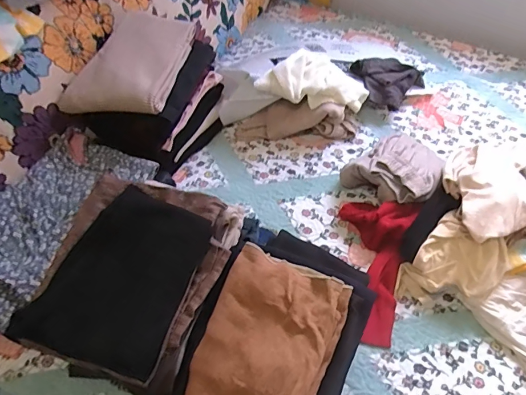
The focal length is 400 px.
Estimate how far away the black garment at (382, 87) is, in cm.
138.5
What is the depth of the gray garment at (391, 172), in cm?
112.4
